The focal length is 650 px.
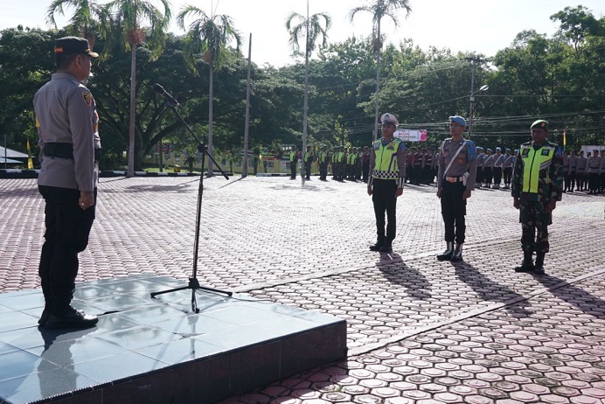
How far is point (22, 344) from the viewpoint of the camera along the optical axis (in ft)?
13.3

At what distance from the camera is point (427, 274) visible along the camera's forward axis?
8019mm

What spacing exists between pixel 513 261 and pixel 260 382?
19.9 feet

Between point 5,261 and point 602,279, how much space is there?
7546 millimetres

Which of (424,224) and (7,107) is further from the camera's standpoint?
(7,107)

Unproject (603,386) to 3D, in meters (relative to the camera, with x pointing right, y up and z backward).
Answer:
(1.95, -1.20, -4.17)

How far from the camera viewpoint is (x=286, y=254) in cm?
926

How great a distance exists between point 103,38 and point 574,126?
114 ft

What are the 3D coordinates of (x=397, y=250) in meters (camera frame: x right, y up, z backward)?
(1.46, -0.74, -9.92)

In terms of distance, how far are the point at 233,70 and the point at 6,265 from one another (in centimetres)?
3832

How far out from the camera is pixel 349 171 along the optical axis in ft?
129

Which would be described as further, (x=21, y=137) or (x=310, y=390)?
(x=21, y=137)

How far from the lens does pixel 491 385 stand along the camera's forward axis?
13.6 feet

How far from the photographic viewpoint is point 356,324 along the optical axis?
5.56 metres

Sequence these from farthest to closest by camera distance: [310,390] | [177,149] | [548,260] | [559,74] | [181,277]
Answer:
[177,149], [559,74], [548,260], [181,277], [310,390]

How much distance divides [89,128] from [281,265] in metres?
4.41

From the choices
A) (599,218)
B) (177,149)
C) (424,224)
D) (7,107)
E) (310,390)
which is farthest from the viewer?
(177,149)

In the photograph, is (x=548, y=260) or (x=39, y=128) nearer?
(x=39, y=128)

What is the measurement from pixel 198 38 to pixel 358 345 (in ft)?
108

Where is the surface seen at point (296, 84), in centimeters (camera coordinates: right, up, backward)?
(-42, 877, -4793)

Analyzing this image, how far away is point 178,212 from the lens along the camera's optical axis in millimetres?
15072

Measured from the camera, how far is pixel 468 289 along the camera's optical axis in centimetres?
716

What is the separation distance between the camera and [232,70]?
44.9 meters
